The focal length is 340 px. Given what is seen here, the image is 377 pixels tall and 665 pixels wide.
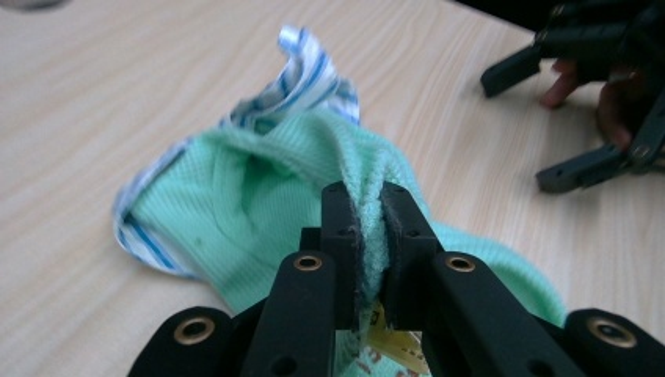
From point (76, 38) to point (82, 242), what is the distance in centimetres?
16.5

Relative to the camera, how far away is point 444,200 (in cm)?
19.6

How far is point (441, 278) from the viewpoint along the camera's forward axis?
0.068m

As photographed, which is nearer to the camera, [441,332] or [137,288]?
[441,332]

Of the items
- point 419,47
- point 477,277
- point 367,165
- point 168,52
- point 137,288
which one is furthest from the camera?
point 419,47

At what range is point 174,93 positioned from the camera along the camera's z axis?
0.217 meters

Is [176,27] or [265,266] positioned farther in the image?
[176,27]

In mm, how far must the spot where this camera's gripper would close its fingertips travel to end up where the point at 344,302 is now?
39

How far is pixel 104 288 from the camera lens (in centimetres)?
14.3

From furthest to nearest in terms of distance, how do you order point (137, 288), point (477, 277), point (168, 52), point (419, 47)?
point (419, 47) > point (168, 52) > point (137, 288) > point (477, 277)

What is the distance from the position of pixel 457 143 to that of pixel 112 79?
0.228 metres

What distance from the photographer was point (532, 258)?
0.597ft

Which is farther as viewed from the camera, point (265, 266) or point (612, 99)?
point (612, 99)

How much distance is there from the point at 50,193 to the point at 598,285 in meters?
0.282

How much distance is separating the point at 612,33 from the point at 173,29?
11.58 inches

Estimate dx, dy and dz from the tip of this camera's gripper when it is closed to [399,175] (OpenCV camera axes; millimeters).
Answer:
(15, -12, 11)

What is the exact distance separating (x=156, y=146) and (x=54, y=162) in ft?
0.161

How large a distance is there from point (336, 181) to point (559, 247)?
14.8 cm

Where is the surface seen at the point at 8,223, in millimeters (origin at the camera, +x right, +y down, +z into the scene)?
(-147, 16, 153)

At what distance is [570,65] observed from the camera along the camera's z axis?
0.240m

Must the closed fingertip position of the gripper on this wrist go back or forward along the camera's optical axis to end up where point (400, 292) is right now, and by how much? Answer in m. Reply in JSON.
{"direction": "back", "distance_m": 0.033}

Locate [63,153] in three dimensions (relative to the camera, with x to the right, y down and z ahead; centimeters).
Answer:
(-14.3, -1.9, 17.9)

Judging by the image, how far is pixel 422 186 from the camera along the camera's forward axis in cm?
20.0

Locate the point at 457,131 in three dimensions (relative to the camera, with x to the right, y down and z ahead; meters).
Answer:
(0.085, -0.039, 0.233)

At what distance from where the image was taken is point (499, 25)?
0.332 metres

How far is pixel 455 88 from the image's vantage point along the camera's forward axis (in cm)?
26.1

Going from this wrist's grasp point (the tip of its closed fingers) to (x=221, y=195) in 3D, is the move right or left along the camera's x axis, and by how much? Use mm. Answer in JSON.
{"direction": "left", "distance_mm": 59}
